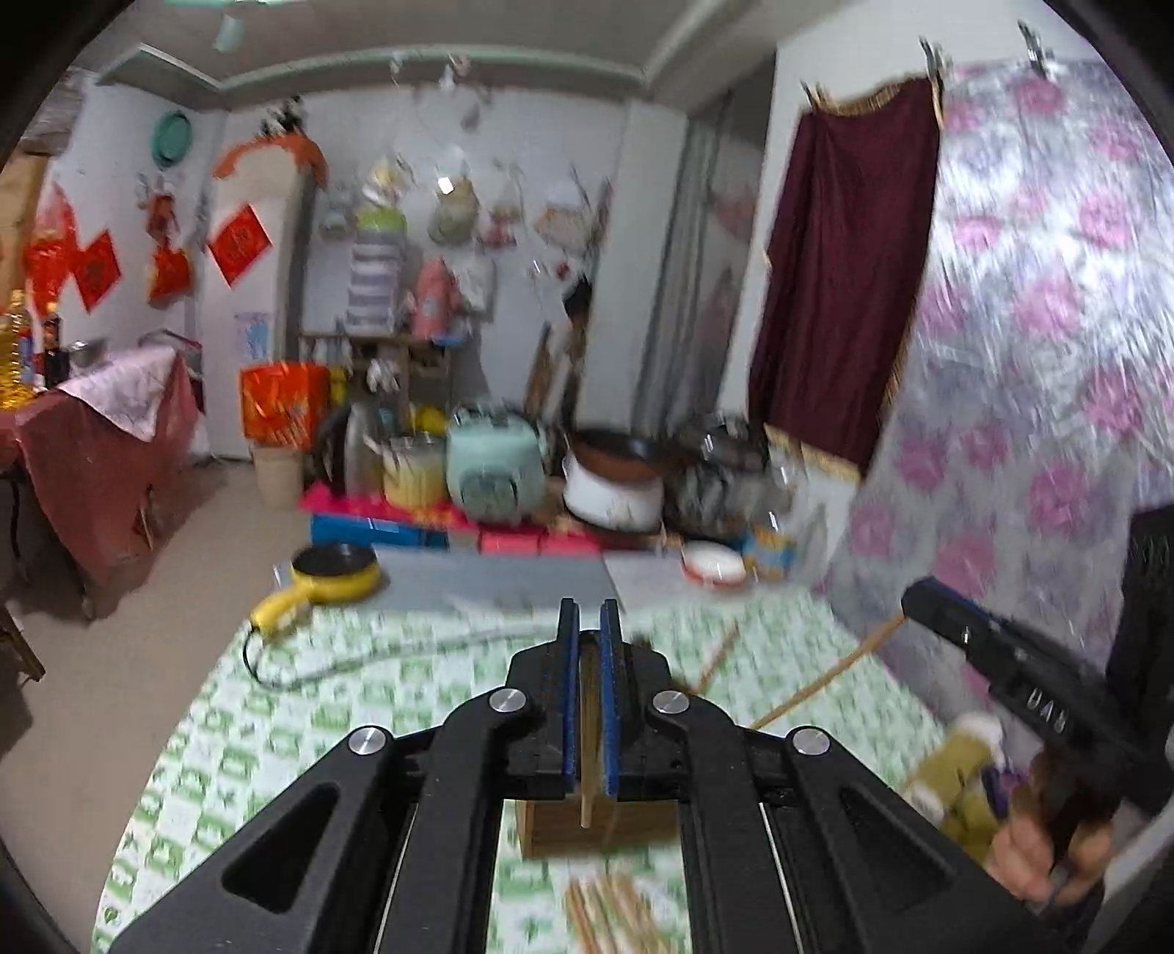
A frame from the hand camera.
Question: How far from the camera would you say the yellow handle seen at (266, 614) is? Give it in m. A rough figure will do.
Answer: It's about 0.47 meters away.

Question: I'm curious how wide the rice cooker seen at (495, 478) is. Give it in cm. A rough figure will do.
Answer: I'd estimate 20 centimeters.

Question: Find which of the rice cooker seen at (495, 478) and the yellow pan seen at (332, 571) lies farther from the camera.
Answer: The rice cooker is more distant.

